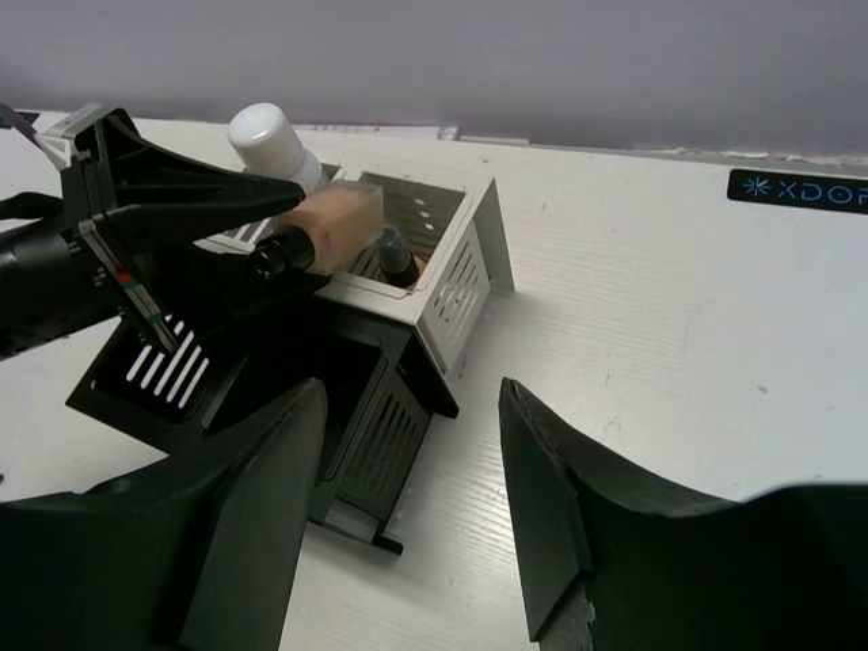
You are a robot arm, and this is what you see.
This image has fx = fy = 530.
Question: I'm trying to figure out where the tan bottle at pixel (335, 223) is compared to the tips of the gripper fingers. Can you give me x, y, z in cm? The axes follow the camera: x right, y down, z forward.
Answer: (-4.2, -7.1, 11.3)

